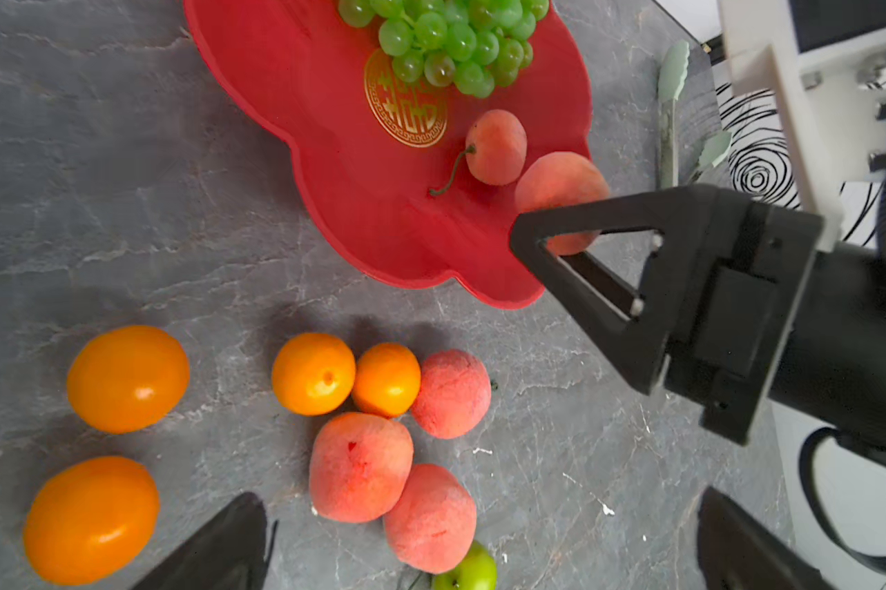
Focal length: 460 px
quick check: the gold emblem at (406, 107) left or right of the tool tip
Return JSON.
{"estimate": "left"}
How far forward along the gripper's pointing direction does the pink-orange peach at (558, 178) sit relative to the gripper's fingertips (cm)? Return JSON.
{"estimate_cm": 12.5}
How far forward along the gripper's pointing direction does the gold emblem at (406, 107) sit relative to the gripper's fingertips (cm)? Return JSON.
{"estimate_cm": 22.1}
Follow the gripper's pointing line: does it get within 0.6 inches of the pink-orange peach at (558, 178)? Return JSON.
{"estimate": false}
